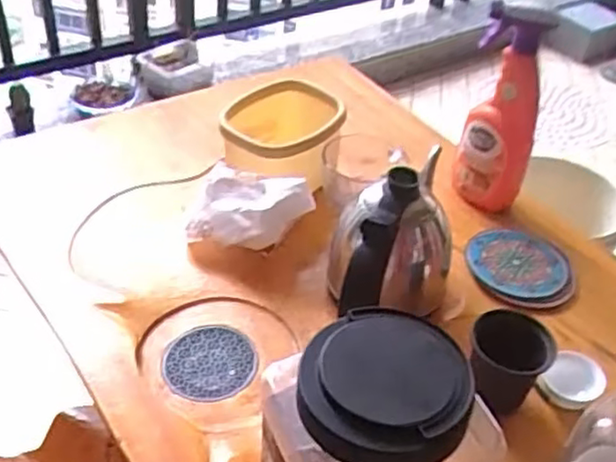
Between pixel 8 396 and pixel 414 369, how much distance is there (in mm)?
1487

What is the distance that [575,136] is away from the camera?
7.529ft

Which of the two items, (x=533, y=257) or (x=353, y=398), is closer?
(x=353, y=398)

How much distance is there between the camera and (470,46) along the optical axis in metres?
2.716

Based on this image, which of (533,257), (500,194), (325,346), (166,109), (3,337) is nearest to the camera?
(325,346)

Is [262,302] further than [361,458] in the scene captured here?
Yes

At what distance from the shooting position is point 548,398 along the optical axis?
64.9cm

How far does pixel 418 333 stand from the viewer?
0.421 metres

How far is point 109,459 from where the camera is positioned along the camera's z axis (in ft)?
2.832

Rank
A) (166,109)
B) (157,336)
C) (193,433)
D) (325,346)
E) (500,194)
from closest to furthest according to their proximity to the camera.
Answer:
(325,346) → (193,433) → (157,336) → (500,194) → (166,109)

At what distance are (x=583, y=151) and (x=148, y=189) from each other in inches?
70.72

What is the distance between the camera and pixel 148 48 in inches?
84.83

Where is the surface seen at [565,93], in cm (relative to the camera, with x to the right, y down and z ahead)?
(91.2, -48.5, 243.6)

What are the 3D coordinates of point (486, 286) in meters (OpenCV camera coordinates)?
(0.198, 0.061, 0.762)

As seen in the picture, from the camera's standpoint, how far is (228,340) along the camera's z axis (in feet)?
2.273

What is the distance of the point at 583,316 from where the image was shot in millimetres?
745

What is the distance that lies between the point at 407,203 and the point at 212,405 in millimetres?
262

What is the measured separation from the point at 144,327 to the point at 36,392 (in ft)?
3.465

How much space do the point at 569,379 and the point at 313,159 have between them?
0.367 metres

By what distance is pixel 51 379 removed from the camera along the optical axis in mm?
1578

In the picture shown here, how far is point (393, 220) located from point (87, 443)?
51.3 cm

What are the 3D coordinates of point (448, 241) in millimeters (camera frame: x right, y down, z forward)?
(145, 10, 710)

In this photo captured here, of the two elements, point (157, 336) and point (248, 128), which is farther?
point (248, 128)
